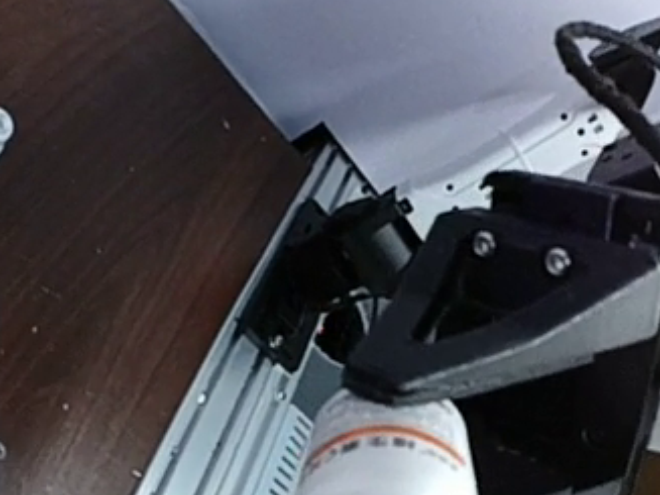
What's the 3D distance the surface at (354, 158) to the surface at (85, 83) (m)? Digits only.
0.358
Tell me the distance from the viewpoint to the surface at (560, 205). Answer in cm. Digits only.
18.6
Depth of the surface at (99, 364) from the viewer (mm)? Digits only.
456
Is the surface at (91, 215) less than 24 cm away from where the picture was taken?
No.
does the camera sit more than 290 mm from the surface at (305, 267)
Yes.
